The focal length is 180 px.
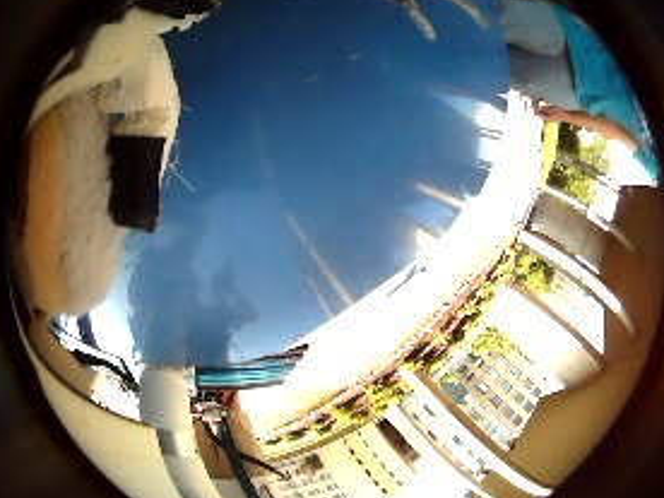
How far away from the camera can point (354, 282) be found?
240mm

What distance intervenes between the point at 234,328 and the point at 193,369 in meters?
0.199

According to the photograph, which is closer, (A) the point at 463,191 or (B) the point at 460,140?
(B) the point at 460,140

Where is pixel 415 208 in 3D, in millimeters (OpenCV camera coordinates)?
(110, -52, 222)

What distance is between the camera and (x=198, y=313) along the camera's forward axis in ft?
0.493

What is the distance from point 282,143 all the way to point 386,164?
10.4 centimetres

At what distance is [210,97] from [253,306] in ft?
0.610

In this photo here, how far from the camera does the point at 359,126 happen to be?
132mm

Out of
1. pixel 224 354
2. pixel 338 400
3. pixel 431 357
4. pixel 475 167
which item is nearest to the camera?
pixel 224 354

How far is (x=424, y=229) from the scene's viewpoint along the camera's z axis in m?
0.263

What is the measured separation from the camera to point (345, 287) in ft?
0.772

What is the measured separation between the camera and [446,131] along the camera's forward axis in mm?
179

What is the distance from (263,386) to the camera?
379 mm

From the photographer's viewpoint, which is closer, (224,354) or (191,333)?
(191,333)

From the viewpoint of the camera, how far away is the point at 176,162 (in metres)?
0.083

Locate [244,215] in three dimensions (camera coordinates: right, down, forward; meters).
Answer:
(-0.067, -0.025, 0.128)

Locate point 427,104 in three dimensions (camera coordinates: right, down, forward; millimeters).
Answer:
(105, -156, 146)

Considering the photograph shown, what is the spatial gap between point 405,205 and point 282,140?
0.530ft

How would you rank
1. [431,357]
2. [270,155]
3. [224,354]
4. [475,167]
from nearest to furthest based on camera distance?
1. [270,155]
2. [224,354]
3. [475,167]
4. [431,357]

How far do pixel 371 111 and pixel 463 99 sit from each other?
0.179 m

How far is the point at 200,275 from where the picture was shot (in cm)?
13.4

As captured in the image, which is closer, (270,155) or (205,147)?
(205,147)

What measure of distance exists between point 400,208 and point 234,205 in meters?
0.179
